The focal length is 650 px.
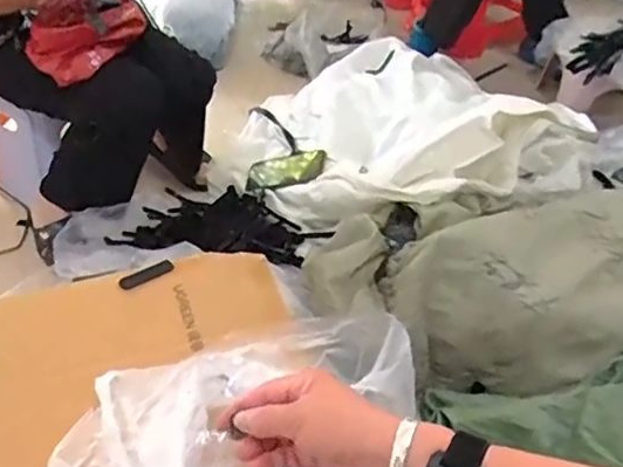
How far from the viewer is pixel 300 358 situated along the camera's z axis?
1.967 ft

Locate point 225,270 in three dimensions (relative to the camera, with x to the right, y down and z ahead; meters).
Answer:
(-0.097, 0.042, 0.726)

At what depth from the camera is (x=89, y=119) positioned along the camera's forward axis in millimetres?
1145

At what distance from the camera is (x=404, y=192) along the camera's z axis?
100.6 centimetres

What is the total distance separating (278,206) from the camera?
1.176 m

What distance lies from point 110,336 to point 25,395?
9.5cm

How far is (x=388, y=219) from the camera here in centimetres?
106.1

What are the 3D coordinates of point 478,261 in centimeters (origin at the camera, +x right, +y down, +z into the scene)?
(21.7, 3.7, 86.6)

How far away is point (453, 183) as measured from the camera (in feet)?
3.233

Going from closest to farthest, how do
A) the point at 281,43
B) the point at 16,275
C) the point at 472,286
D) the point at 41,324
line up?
the point at 41,324
the point at 472,286
the point at 16,275
the point at 281,43

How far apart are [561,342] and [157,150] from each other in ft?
2.833

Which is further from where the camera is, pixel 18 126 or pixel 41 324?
pixel 18 126

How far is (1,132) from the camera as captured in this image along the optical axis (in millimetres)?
1270

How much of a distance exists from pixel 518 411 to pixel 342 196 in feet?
1.466

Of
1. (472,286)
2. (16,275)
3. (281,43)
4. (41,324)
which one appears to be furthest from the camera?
(281,43)

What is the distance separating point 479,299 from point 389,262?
0.160 meters

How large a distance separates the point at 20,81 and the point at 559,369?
984 millimetres

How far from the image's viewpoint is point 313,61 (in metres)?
1.656

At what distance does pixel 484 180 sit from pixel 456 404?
0.394 m

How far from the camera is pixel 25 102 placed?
1.169m

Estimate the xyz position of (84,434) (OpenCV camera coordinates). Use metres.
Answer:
(-0.198, 0.176, 0.558)

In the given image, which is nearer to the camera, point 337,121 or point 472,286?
point 472,286

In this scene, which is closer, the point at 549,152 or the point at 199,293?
the point at 199,293
